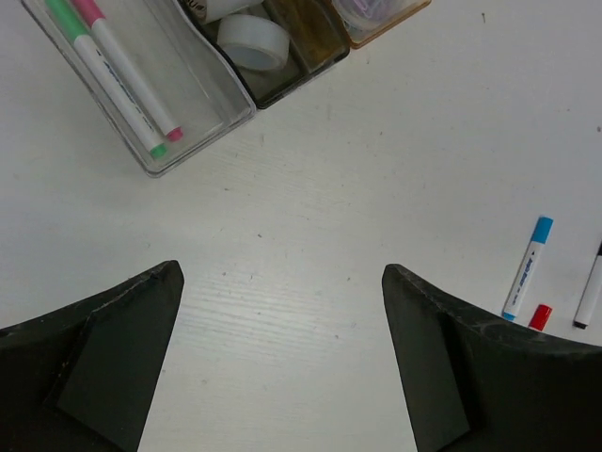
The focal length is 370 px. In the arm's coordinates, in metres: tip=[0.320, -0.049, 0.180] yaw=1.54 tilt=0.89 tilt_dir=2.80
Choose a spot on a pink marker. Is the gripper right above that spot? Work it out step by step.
Pink marker: at (172, 127)
Spot straight below the gripper: (217, 240)
Offset right in the image ≈ -0.035 m
Offset up in the image ≈ 0.085 m
Image right, in the arm's axes = (cos(yaw), sin(yaw)) = (cos(1.54), sin(1.54)) = (0.031, 1.000)
Image up, in the arm's axes = (-sin(yaw), cos(yaw)) = (-1.000, 0.031)
Move = offset right × image right + offset up × image up = -0.035 × (0.031, 1.000) + 0.085 × (-1.000, 0.031) = (-0.086, -0.032) m
New position = tip + move = (0.320, -0.049) + (-0.086, -0.032) = (0.234, -0.081) m
Distance to move = √((-0.086)² + (-0.032)²) = 0.092 m
Lined up (within 0.02 m)? 0.092 ≥ 0.02, so no
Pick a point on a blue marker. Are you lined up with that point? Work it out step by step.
Blue marker: at (544, 225)
Spot straight below the gripper: (217, 240)
Offset right in the image ≈ 0.358 m
Offset up in the image ≈ 0.008 m
Image right, in the arm's axes = (cos(yaw), sin(yaw)) = (cos(1.54), sin(1.54)) = (0.031, 1.000)
Image up, in the arm's axes = (-sin(yaw), cos(yaw)) = (-1.000, 0.031)
Move = offset right × image right + offset up × image up = 0.358 × (0.031, 1.000) + 0.008 × (-1.000, 0.031) = (0.003, 0.358) m
New position = tip + move = (0.320, -0.049) + (0.003, 0.358) = (0.323, 0.309) m
Distance to move = √(0.003² + 0.358²) = 0.358 m
Lined up (within 0.02 m)? 0.358 ≥ 0.02, so no
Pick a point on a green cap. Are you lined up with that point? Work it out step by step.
Green cap: at (71, 25)
Spot straight below the gripper: (217, 240)
Offset right in the image ≈ -0.099 m
Offset up in the image ≈ 0.149 m
Image right, in the arm's axes = (cos(yaw), sin(yaw)) = (cos(1.54), sin(1.54)) = (0.031, 1.000)
Image up, in the arm's axes = (-sin(yaw), cos(yaw)) = (-1.000, 0.031)
Move = offset right × image right + offset up × image up = -0.099 × (0.031, 1.000) + 0.149 × (-1.000, 0.031) = (-0.152, -0.094) m
New position = tip + move = (0.320, -0.049) + (-0.152, -0.094) = (0.168, -0.143) m
Distance to move = √((-0.152)² + (-0.094)²) = 0.179 m
Lined up (within 0.02 m)? 0.179 ≥ 0.02, so no
